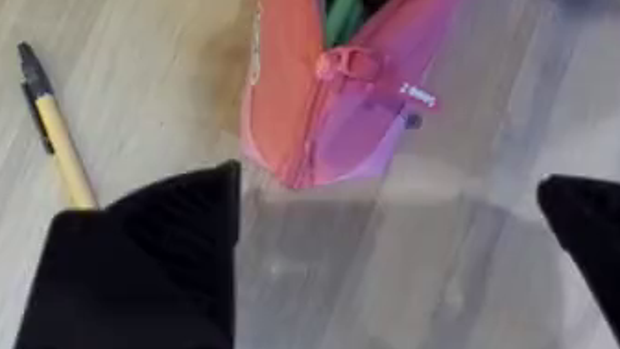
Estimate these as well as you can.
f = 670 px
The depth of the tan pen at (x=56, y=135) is 14 in.
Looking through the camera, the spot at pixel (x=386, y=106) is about 12 in away.
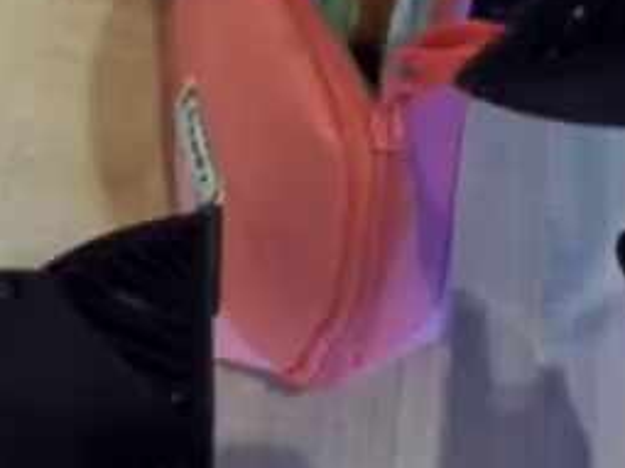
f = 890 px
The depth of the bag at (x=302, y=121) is 8 in.
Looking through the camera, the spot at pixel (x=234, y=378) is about 11 in away.
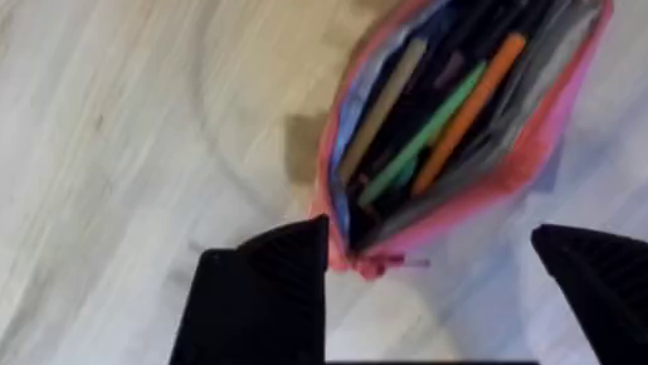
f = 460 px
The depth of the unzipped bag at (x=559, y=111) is 9 in.
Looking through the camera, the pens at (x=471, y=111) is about 10 in away.
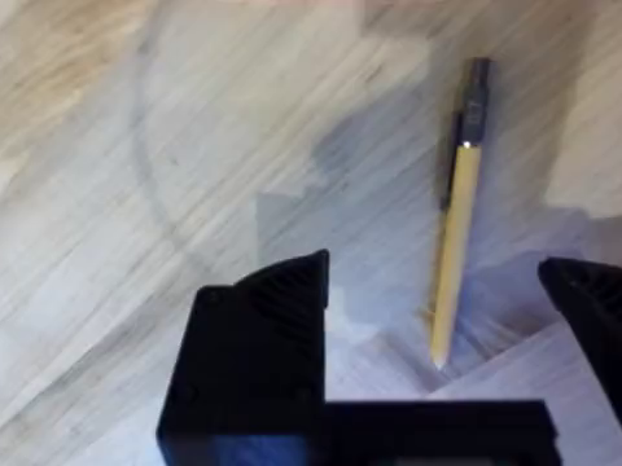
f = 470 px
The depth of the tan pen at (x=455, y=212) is 8 in.
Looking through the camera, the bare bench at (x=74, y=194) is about 10 in away.
